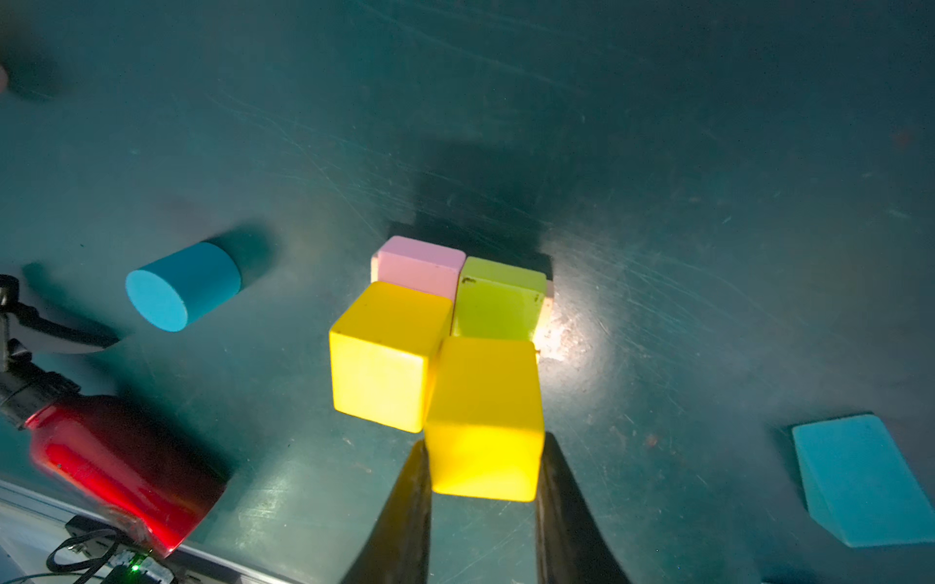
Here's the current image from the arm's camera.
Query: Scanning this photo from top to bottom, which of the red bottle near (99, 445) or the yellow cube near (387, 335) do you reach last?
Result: The red bottle
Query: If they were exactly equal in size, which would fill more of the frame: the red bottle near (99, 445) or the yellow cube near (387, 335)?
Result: The yellow cube
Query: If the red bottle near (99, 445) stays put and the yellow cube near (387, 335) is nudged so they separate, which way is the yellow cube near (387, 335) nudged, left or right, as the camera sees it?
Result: Right
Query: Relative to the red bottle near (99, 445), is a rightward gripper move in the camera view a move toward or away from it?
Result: Away from
